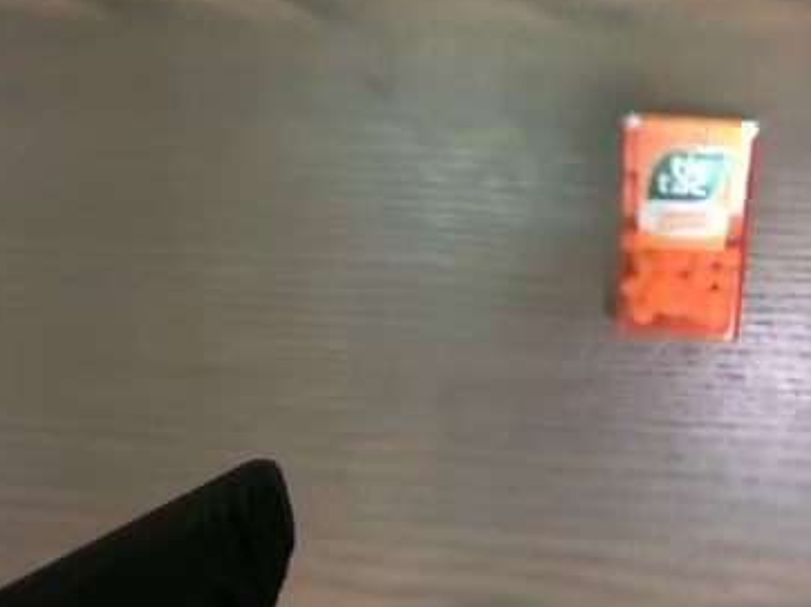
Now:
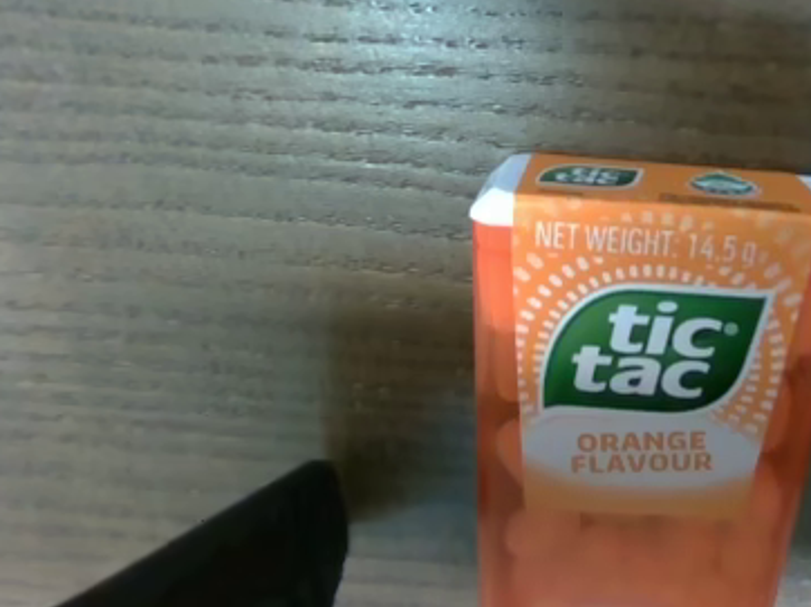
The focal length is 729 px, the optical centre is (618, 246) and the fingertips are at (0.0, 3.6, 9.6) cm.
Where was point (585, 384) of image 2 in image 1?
[662, 189]
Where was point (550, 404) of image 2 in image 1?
[649, 199]
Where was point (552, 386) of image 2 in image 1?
[650, 191]
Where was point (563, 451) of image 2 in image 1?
[653, 220]
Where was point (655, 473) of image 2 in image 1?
[687, 229]
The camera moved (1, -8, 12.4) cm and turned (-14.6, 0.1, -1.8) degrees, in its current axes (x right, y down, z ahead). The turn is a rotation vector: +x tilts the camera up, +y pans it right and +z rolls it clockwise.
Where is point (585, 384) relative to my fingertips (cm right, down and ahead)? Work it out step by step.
Same point in image 1: (662, 189)
Lens distortion: small
With the camera's turn undone = (662, 189) rotated by (14.6, -0.1, 1.8) degrees = (668, -4)
Parallax in y = -4 - 384 = -388 px
Pixels from centre = -4 - 246 = -250 px
Depth = (focal length * move down - pixels from centre * move ahead) / parallax = (729 * (-8) - (-250) * 12.4) / (-388) = (-5832 - (-3100)) / (-388) = -2732 / (-388) = 7.0 cm
Right of the camera = (x - centre x) * depth / focal length = (585 - 618) * 7.0 / 729 = -0.3 cm
Down from the camera = (y - centre y) * depth / focal length = (384 - 246) * 7.0 / 729 = 1.3 cm
Offset = (right, down, depth) - fingertips = (-0.3, 1.3, 7.0) - (0.0, 3.6, 9.6) = (-0.3, -2.3, -2.6) cm
Between the fingers? no
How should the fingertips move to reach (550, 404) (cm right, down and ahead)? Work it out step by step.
Same point in image 1: (649, 199)
Lens distortion: small
With the camera's turn undone = (649, 199) rotated by (14.6, -0.1, 1.8) degrees = (654, 6)
Parallax in y = 6 - 404 = -398 px
Pixels from centre = 6 - 246 = -240 px
Depth = (focal length * move down - pixels from centre * move ahead) / parallax = (729 * (-8) - (-240) * 12.4) / (-398) = (-5832 - (-2976)) / (-398) = -2856 / (-398) = 7.2 cm
Right of the camera = (x - centre x) * depth / focal length = (550 - 618) * 7.2 / 729 = -0.7 cm
Down from the camera = (y - centre y) * depth / focal length = (404 - 246) * 7.2 / 729 = 1.6 cm
Offset = (right, down, depth) - fingertips = (-0.7, 1.6, 7.2) - (0.0, 3.6, 9.6) = (-0.7, -2.0, -2.4) cm
Between the fingers? no
